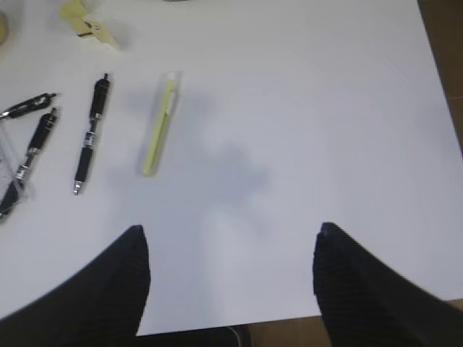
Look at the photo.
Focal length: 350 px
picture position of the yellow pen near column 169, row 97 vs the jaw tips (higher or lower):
higher
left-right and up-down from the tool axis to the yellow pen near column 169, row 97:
63 millimeters left / 31 millimeters down
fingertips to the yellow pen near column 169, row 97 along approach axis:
307 millimeters
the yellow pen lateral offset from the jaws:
63 millimeters left
